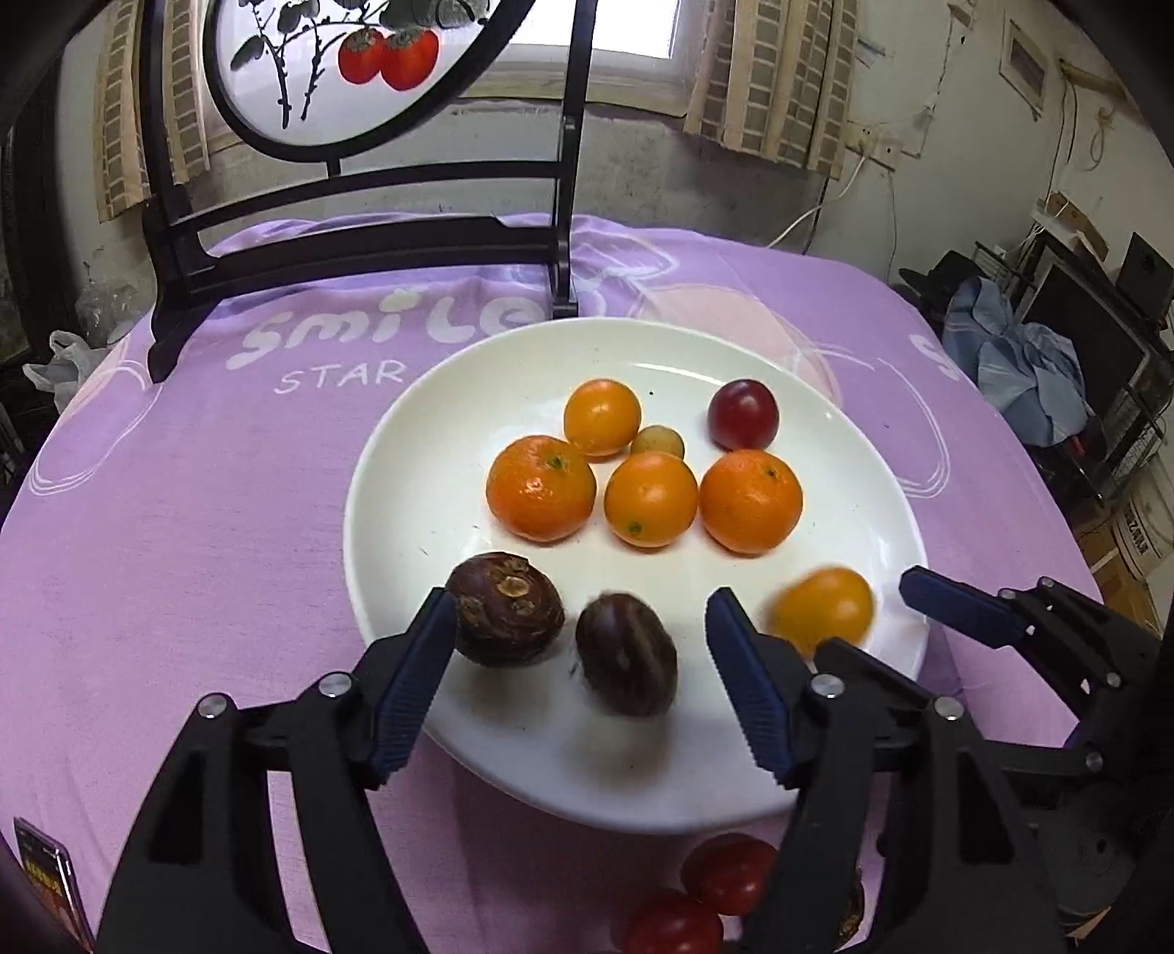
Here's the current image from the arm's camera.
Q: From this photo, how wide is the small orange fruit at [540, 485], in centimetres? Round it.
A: 4 centimetres.
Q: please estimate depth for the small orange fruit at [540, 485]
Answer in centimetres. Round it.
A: 17 centimetres.
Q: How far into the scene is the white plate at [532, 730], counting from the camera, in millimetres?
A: 131 millimetres.
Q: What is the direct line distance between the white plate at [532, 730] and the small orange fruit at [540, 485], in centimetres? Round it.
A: 9 centimetres.
